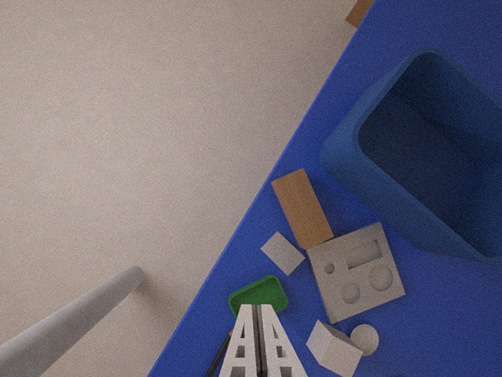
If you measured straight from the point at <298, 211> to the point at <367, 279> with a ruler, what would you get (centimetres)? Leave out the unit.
17.8
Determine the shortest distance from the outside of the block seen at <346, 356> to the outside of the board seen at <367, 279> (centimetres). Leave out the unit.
0.5
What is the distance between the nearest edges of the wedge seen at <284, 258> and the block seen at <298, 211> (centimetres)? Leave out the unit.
0.8
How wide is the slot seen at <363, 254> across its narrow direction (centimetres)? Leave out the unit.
3.3
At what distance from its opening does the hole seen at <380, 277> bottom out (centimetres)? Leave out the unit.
0.6
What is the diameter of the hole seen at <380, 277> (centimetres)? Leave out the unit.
4.7
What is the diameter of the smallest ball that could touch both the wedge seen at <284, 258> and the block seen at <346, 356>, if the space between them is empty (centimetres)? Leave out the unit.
10.0
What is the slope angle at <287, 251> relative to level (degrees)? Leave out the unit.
24
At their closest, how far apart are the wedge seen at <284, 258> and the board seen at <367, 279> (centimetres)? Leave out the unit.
1.0
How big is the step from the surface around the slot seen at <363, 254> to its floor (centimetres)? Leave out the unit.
1.0
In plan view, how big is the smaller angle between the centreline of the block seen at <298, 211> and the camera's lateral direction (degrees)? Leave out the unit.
66
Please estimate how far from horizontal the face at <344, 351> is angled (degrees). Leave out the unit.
0
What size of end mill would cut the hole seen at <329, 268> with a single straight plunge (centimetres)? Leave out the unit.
1.9
